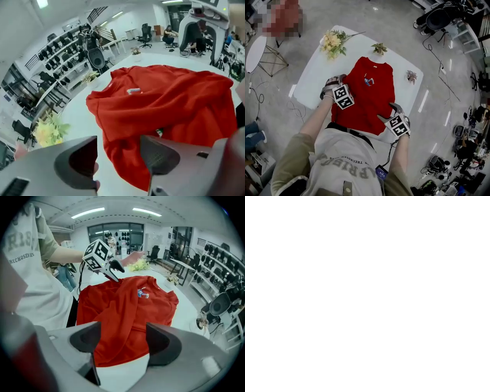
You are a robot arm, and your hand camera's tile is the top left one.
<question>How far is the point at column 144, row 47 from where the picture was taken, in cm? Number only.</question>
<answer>316.6</answer>
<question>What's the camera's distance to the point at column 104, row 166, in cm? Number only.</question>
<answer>12.0</answer>
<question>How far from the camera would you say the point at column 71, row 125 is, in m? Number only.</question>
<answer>0.224</answer>
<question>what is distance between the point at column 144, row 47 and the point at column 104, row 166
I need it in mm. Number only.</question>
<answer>4279</answer>
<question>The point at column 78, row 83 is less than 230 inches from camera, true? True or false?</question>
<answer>True.</answer>
